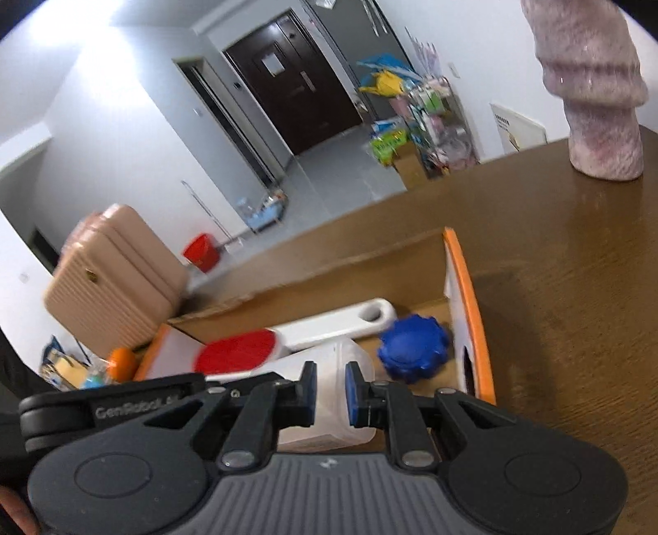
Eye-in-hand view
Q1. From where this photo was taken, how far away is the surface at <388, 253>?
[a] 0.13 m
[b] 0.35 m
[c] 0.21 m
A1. c

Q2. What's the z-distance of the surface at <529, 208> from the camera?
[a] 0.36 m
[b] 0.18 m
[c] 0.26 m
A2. c

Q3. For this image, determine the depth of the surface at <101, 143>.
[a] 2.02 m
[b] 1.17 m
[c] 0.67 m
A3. a

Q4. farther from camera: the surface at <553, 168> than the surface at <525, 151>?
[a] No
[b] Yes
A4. a

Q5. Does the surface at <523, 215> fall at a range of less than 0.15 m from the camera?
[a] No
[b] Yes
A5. a

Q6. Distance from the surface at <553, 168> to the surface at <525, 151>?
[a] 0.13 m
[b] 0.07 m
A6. b

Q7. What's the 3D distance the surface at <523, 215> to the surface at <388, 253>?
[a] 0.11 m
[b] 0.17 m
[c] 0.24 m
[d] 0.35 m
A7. b

